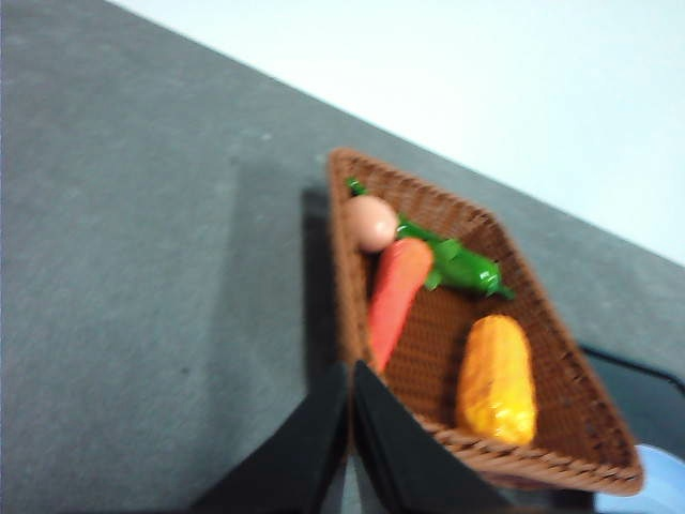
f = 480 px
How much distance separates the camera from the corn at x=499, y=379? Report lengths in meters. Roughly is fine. 0.30
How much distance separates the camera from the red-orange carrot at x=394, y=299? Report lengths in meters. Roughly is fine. 0.33
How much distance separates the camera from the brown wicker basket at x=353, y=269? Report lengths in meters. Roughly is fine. 0.30
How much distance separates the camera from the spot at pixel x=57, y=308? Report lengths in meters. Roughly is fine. 0.26
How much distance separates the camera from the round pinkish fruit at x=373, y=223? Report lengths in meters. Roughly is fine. 0.40
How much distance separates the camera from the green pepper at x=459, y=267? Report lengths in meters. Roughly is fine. 0.42
